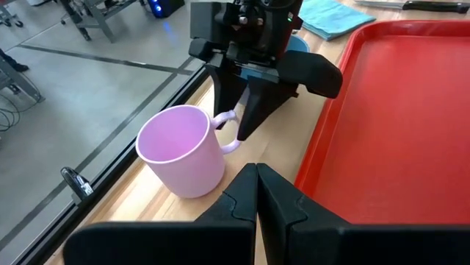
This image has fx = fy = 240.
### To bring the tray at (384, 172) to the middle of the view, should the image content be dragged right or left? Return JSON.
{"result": "left"}

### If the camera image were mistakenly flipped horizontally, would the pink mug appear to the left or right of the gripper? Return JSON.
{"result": "right"}

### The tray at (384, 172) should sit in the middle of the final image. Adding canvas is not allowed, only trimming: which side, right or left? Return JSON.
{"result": "left"}

